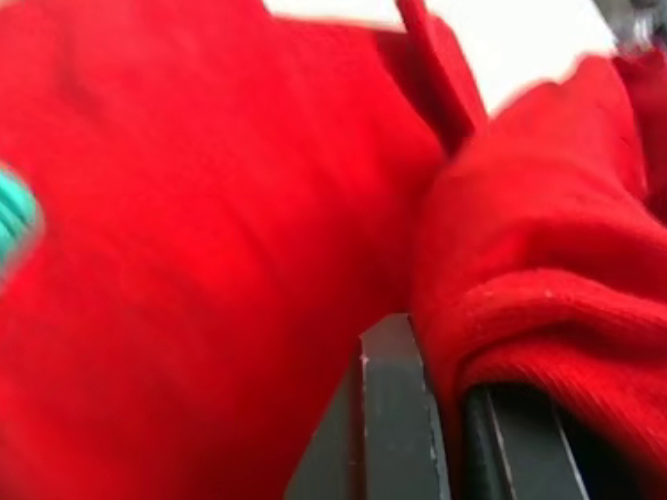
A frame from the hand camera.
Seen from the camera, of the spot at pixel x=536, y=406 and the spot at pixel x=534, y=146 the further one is the spot at pixel x=534, y=146.
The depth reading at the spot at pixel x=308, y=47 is 19.6 cm.
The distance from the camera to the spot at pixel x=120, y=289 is 11.9 cm.
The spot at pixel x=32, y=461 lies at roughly 9.7 cm from the camera.
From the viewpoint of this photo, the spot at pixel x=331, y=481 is 6.5 cm away.
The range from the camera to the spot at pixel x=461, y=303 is 7.5 cm.
